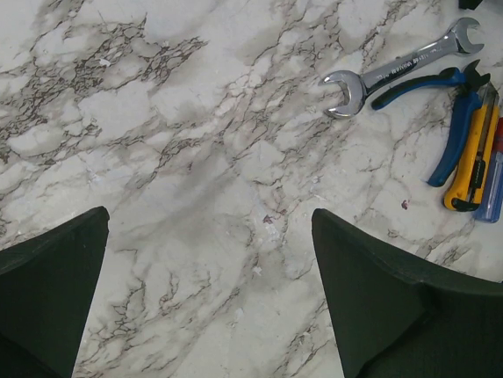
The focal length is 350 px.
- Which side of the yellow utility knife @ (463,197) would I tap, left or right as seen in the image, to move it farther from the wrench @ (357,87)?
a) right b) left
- b
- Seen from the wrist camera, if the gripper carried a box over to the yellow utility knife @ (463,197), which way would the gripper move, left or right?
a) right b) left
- a
